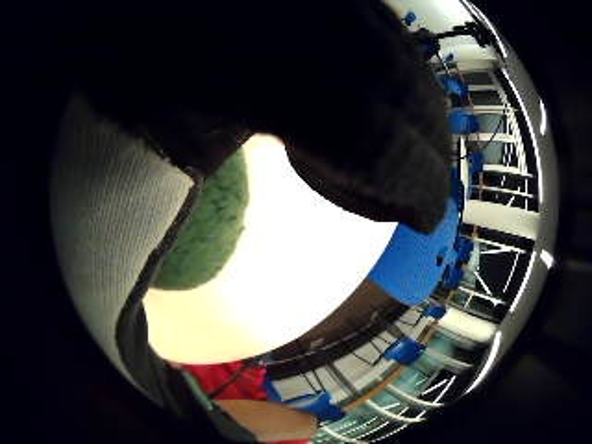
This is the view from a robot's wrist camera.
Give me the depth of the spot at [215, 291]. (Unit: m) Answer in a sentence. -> From where the picture was taken, the spot at [215, 291] is about 0.117 m away.
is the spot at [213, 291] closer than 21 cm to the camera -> yes
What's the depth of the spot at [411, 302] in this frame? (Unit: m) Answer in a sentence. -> From the lens, the spot at [411, 302] is about 0.358 m away.
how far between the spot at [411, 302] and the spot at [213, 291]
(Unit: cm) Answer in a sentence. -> As the crow flies, the spot at [411, 302] to the spot at [213, 291] is 60.1 cm.
